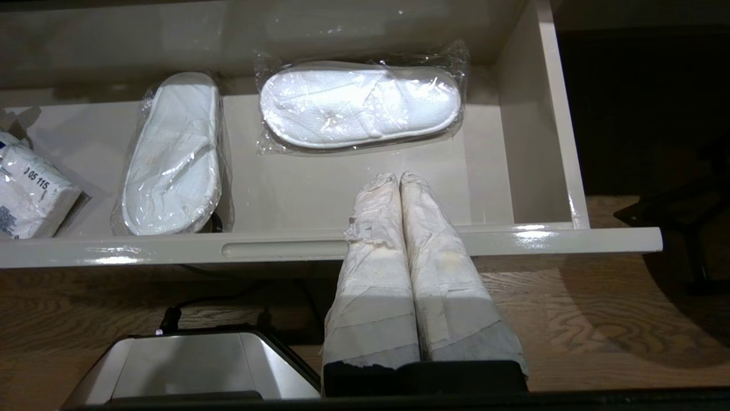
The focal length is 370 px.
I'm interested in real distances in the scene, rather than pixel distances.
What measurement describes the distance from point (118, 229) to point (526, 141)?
1.675 ft

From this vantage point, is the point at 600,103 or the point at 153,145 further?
the point at 600,103

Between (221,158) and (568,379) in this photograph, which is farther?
(568,379)

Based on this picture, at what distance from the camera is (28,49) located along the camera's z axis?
485 mm

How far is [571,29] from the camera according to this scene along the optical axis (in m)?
0.587

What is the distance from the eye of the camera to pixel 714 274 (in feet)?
2.848

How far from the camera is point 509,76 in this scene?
0.490 metres

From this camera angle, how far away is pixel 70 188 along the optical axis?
1.644 ft

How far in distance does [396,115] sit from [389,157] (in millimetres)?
60

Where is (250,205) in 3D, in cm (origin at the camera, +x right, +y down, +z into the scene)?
(-16.6, -0.3, 52.4)

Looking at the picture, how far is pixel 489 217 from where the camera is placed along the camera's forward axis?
50.0 cm

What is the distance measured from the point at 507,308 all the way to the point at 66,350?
103.5cm

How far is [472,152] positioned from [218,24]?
0.371 m

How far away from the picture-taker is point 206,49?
1.631ft

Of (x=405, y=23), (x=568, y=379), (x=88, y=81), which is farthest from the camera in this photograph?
(x=568, y=379)

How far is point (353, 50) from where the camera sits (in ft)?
1.671

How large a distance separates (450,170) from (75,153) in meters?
0.555

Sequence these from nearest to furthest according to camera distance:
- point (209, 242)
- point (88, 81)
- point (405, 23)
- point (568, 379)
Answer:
point (209, 242) → point (405, 23) → point (88, 81) → point (568, 379)

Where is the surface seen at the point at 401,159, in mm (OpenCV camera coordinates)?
(49, -69, 525)

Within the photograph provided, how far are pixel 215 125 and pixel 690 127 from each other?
1133 mm

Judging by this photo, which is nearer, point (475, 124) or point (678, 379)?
point (475, 124)

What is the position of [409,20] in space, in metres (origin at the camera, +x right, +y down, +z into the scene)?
(0.052, -0.230, 0.450)

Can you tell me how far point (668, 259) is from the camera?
34.09 inches
